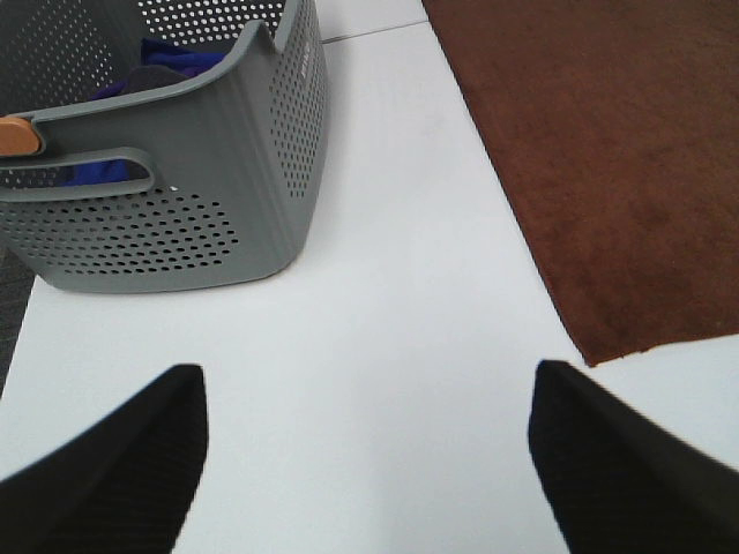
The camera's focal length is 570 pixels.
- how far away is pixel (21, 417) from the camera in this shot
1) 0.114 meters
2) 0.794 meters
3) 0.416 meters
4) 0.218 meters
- 3
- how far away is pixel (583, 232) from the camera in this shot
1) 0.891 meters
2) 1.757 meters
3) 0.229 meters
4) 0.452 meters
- 4
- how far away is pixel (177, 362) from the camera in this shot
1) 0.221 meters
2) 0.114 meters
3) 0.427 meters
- 3
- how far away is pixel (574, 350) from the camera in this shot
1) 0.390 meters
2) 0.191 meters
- 1
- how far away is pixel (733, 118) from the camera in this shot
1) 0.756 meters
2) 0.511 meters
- 2
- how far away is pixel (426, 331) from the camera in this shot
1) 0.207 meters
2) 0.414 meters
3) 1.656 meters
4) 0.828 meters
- 2
